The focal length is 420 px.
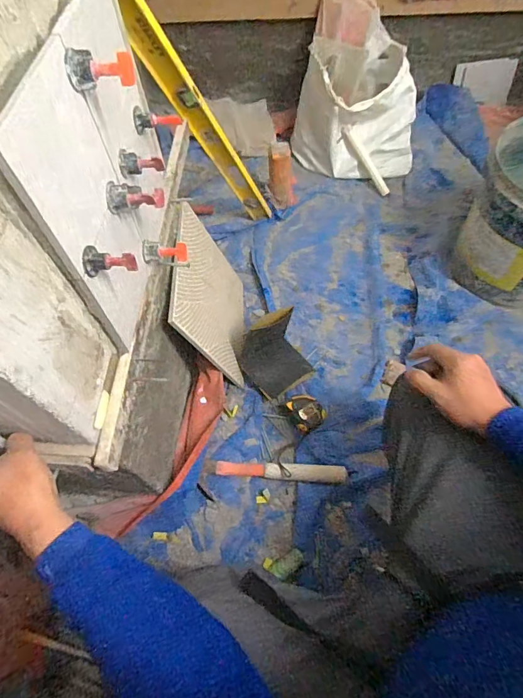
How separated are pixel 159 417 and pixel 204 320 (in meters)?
0.21

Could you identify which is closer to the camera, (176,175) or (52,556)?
(52,556)

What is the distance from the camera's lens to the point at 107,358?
513 mm

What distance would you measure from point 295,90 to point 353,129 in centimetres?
31.2

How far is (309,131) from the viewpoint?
1.23 meters

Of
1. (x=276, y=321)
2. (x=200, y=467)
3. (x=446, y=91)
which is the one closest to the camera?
(x=200, y=467)

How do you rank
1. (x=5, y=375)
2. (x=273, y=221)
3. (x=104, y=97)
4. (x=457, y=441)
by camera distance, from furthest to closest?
(x=273, y=221) > (x=457, y=441) > (x=104, y=97) > (x=5, y=375)

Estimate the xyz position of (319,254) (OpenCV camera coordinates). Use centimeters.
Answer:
(16.1, -26.1, 115.0)

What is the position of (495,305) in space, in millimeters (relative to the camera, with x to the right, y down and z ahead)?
(563, -103, 1000)

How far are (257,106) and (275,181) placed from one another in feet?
1.42

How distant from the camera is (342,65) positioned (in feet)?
3.68

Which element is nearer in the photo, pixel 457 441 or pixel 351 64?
pixel 457 441

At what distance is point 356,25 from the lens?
110.1cm

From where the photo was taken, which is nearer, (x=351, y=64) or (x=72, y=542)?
(x=72, y=542)

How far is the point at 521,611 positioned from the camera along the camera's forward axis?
0.44m

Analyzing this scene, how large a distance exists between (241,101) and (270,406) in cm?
109.1

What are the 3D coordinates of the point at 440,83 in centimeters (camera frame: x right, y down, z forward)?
(57.8, -85.3, 134.1)

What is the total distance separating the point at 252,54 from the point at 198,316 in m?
1.00

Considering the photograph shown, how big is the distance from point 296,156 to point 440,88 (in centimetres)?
52.6

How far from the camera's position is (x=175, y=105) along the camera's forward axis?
0.79 metres

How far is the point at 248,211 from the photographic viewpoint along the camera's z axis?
117.9 centimetres

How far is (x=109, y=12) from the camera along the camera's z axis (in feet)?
1.47

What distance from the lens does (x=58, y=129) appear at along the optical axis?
366 millimetres
